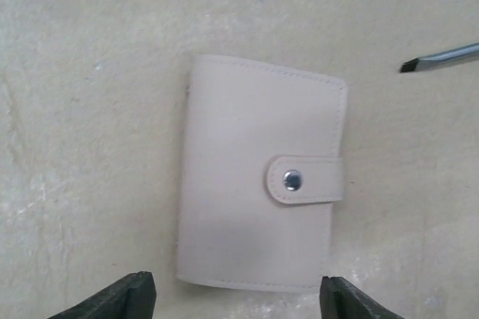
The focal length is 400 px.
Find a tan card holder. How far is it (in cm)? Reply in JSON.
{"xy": [266, 109], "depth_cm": 18.6}
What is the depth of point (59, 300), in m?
0.191
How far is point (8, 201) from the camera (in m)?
0.182
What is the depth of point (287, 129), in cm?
18.8
